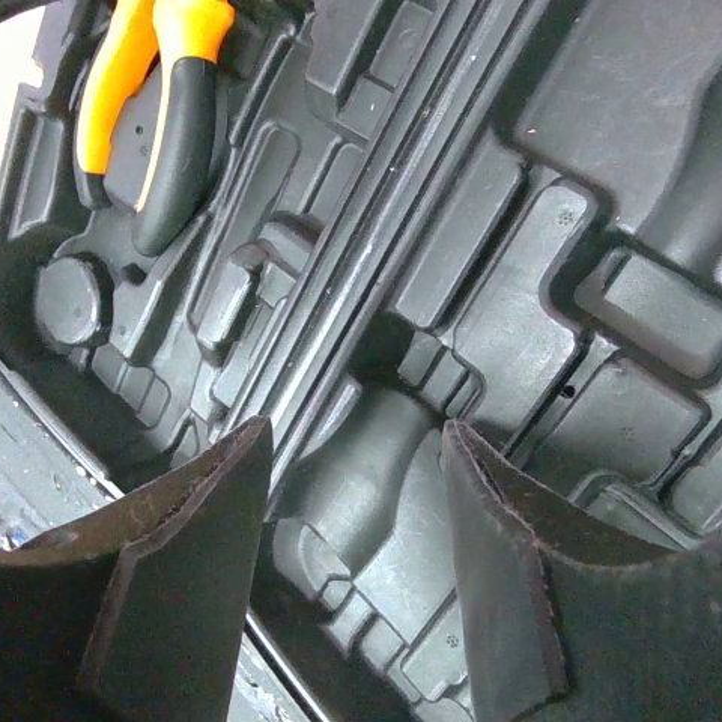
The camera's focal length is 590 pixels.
If you faced the camera, which of your ears, left or right, would be nearer to the pliers @ 185,30?
right

If this image were projected onto a see-through screen, is the pliers @ 185,30 on the left or right for viewers behind the screen?
right

